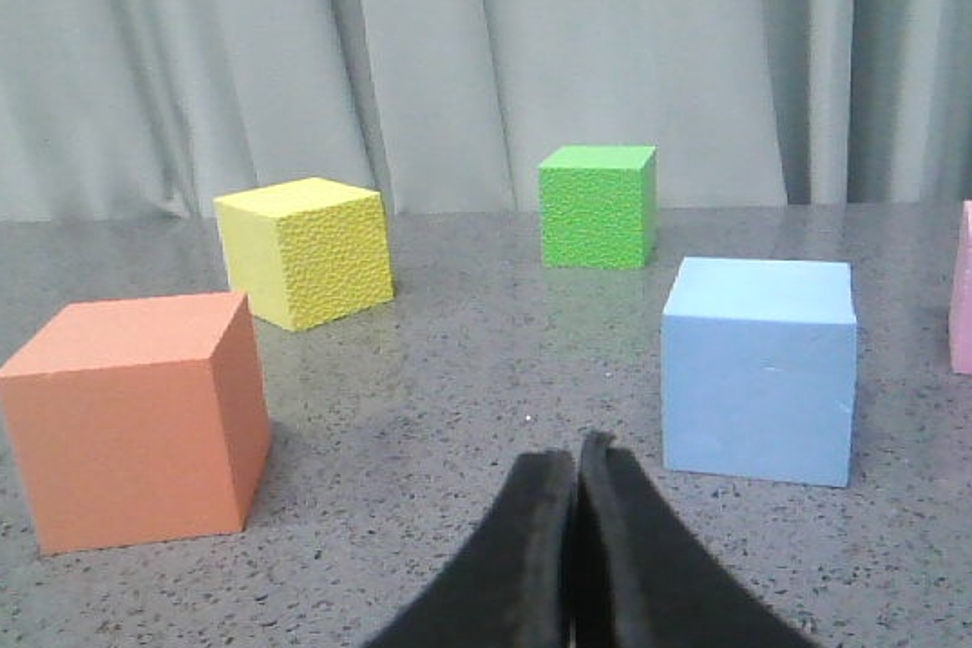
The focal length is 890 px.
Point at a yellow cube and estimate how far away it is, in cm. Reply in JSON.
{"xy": [306, 250], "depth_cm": 43.9}
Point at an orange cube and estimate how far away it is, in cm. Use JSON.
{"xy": [134, 417], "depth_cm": 26.7}
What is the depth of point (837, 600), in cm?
24.7
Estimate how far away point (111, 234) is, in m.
0.632
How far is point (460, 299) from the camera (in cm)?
48.3
